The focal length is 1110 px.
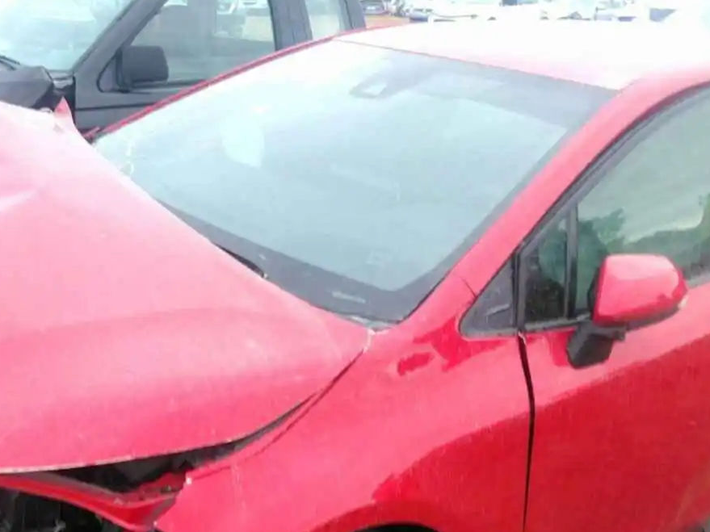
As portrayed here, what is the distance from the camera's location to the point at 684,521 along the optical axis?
3269 mm

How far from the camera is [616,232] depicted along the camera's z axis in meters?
2.89

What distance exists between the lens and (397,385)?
241cm

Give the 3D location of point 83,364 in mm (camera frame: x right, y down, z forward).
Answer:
(-527, 192, 2136)

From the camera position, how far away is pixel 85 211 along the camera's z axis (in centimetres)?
257

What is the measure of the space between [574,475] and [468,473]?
1.30 feet

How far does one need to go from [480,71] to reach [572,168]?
60 centimetres

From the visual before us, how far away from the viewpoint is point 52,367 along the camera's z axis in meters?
2.12

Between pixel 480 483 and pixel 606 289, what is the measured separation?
1.76ft

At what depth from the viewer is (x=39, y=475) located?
2.11m

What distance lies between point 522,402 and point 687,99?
1.07 m

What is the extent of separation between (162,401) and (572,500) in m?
1.19

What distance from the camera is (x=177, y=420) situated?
2.11m

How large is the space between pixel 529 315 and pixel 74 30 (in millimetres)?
3903

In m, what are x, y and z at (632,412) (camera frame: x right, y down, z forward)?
(0.71, 0.38, 2.87)

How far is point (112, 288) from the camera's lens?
2308 millimetres

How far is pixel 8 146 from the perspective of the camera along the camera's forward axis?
2.96 meters

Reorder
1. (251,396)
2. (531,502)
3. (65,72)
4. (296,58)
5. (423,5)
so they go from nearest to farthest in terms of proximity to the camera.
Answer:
(251,396) < (531,502) < (296,58) < (65,72) < (423,5)

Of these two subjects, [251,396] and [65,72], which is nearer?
[251,396]

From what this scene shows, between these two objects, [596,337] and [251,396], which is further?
[596,337]

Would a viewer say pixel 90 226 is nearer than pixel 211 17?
Yes

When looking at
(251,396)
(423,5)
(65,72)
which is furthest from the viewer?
(423,5)

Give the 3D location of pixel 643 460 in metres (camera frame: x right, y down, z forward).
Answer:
(0.76, 0.52, 2.96)
